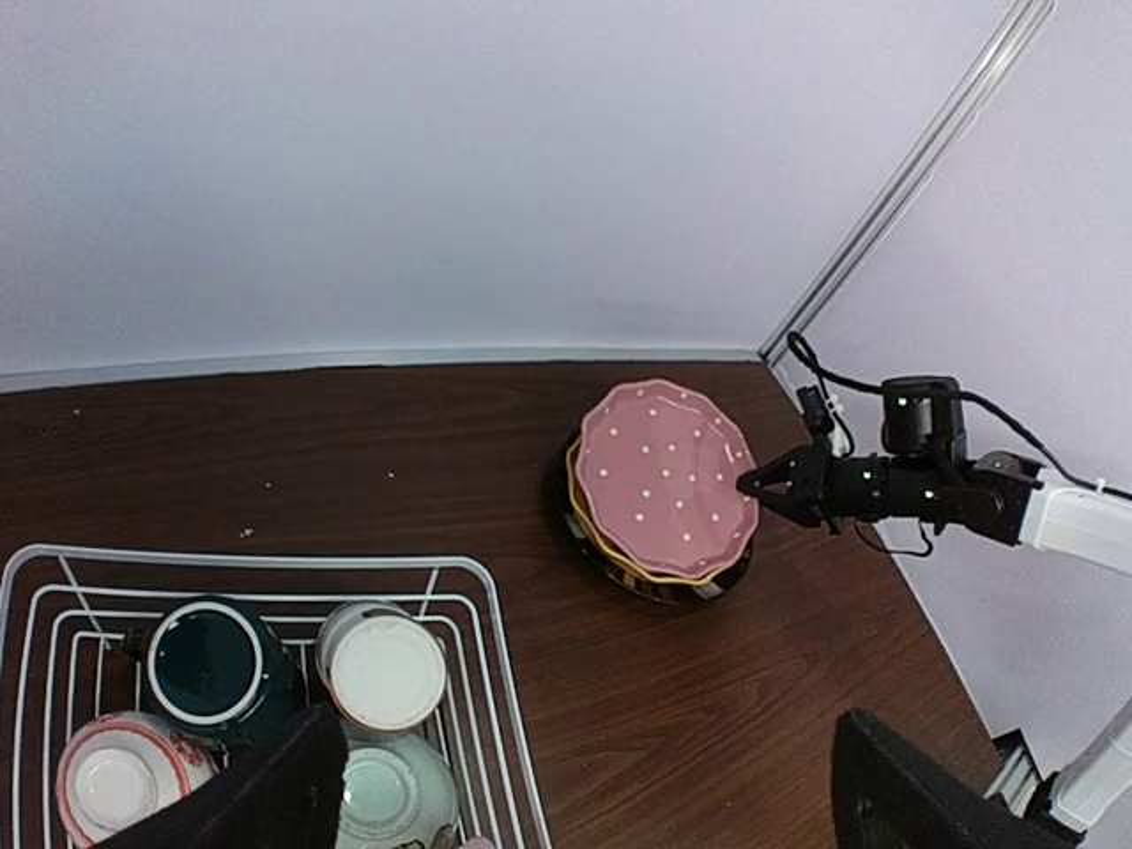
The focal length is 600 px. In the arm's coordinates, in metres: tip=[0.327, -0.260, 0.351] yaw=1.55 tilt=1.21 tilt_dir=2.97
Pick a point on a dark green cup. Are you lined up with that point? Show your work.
Dark green cup: at (221, 680)
Going straight down, the gripper lands at: (391, 842)
Gap right in the image ~ -0.112 m
Gap up in the image ~ 0.058 m
Image right, in the arm's axes = (cos(yaw), sin(yaw)) = (cos(1.55), sin(1.55)) = (0.021, 1.000)
Image up, in the arm's axes = (-sin(yaw), cos(yaw)) = (-1.000, 0.021)
Move = gap right * image right + gap up * image up = -0.112 * (0.021, 1.000) + 0.058 * (-1.000, 0.021) = (-0.060, -0.111) m
Goal = tip + move = (0.327, -0.260) + (-0.060, -0.111) = (0.267, -0.371) m
Length of the move = sqrt((-0.060)**2 + (-0.111)**2) = 0.126 m
Lined up (within 0.02 m)? 0.126 >= 0.02, so no
